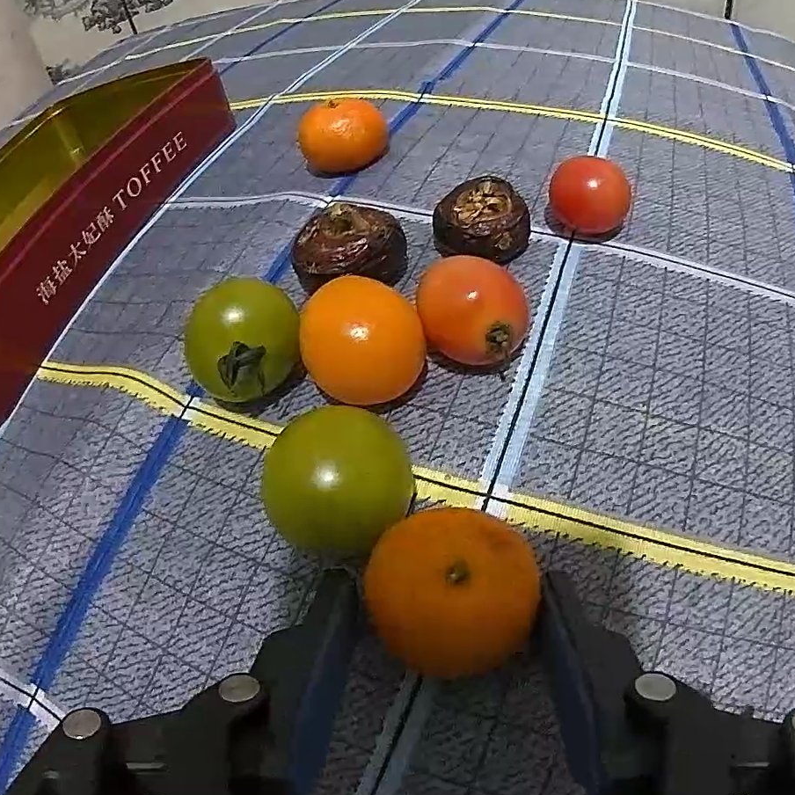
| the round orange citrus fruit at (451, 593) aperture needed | 37 millimetres |
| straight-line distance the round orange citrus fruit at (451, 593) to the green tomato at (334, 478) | 35 millimetres |
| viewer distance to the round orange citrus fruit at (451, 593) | 102 millimetres |
